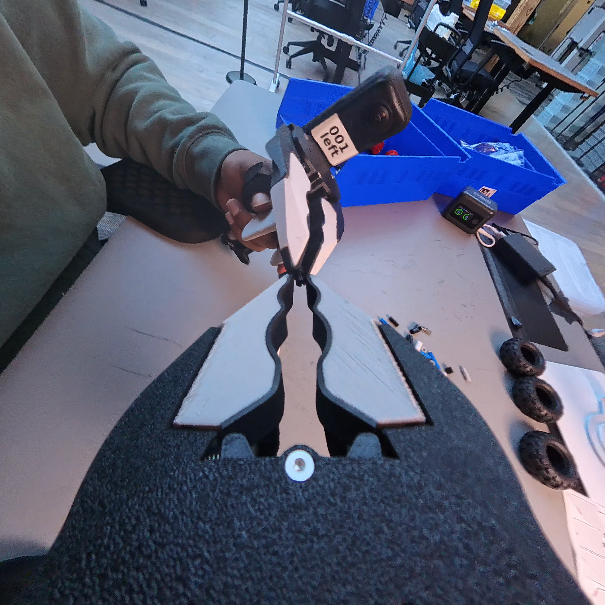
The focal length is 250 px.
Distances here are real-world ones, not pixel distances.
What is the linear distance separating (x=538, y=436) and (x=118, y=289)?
0.49 metres

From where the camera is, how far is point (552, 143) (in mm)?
3946

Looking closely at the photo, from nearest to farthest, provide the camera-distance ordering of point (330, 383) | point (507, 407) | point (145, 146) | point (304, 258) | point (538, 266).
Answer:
point (330, 383) < point (304, 258) < point (145, 146) < point (507, 407) < point (538, 266)

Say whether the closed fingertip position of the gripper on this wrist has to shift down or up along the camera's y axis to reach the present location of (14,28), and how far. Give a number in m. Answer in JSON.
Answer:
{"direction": "up", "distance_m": 0.217}

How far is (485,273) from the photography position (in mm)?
465

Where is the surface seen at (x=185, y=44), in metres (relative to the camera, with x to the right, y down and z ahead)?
(-1.019, -2.248, 2.215)

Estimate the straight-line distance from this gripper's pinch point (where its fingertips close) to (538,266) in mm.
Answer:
551

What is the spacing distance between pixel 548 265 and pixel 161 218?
2.191 feet

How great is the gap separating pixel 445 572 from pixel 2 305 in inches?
12.07

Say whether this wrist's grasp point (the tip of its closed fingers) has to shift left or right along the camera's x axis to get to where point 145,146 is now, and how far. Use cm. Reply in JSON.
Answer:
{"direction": "left", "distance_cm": 18.8}

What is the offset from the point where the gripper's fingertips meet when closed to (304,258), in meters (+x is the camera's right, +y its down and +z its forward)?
(0.001, -0.015, 0.016)

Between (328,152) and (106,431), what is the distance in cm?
31.2

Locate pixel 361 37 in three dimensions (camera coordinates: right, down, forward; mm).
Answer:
(620, -2789, 2677)

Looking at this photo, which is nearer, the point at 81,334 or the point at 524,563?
the point at 524,563

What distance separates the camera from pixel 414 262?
42.5 centimetres

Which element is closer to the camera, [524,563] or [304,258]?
[524,563]

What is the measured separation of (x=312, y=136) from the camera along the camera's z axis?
0.24 metres

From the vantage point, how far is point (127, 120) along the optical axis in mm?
297

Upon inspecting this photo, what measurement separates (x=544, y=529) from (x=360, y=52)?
14.144 feet

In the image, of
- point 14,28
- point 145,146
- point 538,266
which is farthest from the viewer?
point 538,266

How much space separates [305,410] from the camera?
0.840 feet

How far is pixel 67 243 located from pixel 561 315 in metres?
0.74

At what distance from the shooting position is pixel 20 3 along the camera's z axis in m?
0.21

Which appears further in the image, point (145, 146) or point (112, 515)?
point (145, 146)

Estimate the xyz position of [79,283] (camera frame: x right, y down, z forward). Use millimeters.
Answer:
(-225, -19, 257)

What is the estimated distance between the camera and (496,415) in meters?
0.32

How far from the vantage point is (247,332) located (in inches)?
3.65
